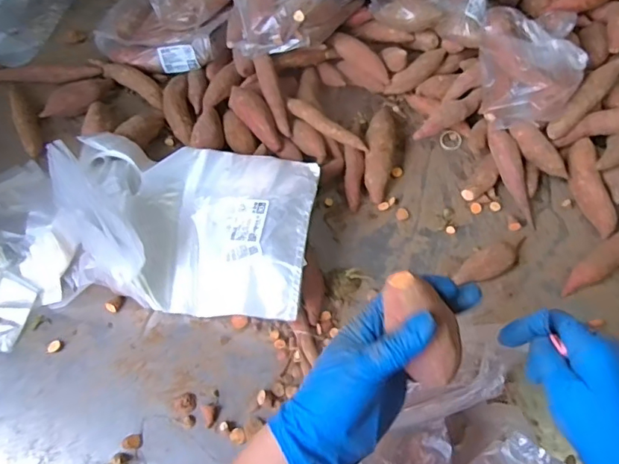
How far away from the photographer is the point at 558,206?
27.76 inches

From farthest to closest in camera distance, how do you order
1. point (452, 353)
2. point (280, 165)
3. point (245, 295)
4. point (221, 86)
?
point (221, 86)
point (280, 165)
point (245, 295)
point (452, 353)

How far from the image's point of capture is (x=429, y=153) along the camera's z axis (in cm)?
74.6

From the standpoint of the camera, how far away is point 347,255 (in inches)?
25.82

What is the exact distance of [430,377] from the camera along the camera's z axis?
0.330 metres

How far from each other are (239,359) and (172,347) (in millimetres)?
79

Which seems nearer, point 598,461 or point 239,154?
point 598,461

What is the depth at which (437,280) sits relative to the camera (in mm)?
342

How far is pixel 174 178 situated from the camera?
2.142ft

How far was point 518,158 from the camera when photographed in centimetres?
68.1

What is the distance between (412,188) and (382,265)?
130mm

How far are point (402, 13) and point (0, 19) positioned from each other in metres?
0.642

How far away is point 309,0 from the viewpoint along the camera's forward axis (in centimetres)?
64.9

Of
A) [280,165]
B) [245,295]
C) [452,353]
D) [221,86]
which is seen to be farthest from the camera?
[221,86]

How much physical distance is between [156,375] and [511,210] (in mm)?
504

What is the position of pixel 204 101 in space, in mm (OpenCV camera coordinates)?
(-155, -193, 748)

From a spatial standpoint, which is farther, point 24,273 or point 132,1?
point 132,1

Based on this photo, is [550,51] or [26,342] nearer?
[26,342]

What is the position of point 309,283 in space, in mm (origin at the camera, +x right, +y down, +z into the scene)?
(0, 63, 622)

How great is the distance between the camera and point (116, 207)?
570 mm

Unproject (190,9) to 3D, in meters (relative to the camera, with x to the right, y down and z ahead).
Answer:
(-0.175, -0.327, 0.744)

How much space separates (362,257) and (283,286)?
0.138 m

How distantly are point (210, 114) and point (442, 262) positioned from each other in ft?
1.231
